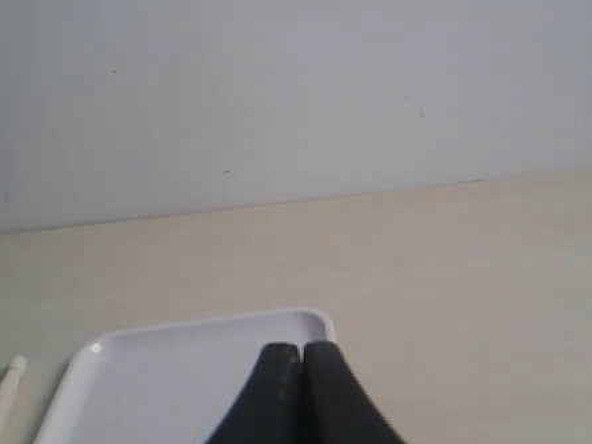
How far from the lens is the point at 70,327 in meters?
0.540

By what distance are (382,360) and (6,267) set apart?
1.345 feet

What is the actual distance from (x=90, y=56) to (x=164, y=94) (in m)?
0.078

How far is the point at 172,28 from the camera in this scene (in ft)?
2.030

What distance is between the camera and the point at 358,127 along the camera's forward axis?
26.07 inches

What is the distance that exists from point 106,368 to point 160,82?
0.295 m

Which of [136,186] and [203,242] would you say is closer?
[203,242]

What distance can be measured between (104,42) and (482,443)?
0.485 m

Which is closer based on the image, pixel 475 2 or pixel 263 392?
pixel 263 392

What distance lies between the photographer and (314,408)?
0.093 meters

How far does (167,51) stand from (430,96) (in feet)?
0.850

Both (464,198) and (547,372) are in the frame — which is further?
(464,198)

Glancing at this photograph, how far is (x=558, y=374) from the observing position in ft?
1.358

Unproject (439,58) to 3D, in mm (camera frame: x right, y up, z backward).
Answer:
(136, 156, -624)

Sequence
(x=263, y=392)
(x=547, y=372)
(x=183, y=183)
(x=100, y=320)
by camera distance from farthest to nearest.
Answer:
(x=183, y=183), (x=100, y=320), (x=547, y=372), (x=263, y=392)

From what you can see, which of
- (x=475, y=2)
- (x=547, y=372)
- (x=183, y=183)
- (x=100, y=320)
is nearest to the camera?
(x=547, y=372)

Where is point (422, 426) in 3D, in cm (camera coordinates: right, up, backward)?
(7.4, -11.9, -38.8)

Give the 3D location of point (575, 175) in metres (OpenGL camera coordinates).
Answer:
(0.283, 0.047, -0.669)

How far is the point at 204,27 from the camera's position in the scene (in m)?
0.617

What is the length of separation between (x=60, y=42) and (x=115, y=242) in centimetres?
20.2

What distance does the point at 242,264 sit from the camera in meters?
0.594

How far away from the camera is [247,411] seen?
91 millimetres

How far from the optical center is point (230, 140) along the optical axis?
674 mm
